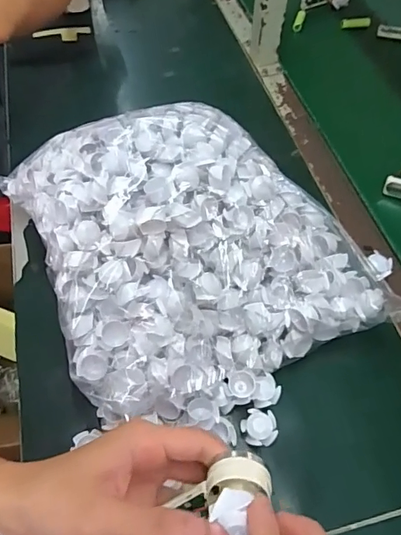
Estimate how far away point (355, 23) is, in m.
0.817
